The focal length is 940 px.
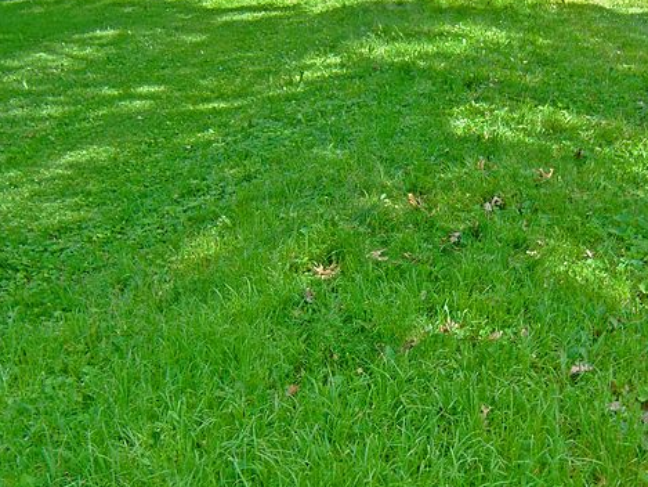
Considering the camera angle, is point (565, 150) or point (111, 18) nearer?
point (565, 150)

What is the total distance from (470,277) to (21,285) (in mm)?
2444

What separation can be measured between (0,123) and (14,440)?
18.1 ft

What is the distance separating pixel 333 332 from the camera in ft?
13.6

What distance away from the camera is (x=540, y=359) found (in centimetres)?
382

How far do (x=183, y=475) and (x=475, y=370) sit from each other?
122 cm

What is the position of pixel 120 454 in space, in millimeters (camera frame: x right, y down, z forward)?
(-706, 734, 3392)

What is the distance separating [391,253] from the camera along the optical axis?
15.8 ft

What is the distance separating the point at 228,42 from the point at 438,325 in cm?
769

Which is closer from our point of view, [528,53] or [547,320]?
[547,320]

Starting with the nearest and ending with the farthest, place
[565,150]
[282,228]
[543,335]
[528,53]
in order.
[543,335] < [282,228] < [565,150] < [528,53]

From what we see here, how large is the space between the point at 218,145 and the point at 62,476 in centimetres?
405

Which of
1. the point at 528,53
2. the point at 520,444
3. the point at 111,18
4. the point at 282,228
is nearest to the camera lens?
the point at 520,444

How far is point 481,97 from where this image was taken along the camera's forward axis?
24.4ft

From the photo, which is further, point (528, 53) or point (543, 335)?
point (528, 53)

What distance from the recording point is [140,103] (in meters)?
8.78

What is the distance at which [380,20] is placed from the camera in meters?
11.0

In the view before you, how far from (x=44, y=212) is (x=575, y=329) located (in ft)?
12.3

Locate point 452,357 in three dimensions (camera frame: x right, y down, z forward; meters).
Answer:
(0.53, 0.47, 3.86)

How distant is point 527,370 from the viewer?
12.2ft

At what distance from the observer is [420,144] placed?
21.0ft

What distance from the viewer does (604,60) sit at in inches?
342

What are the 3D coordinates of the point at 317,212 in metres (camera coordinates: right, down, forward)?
(-0.04, -0.18, 5.39)
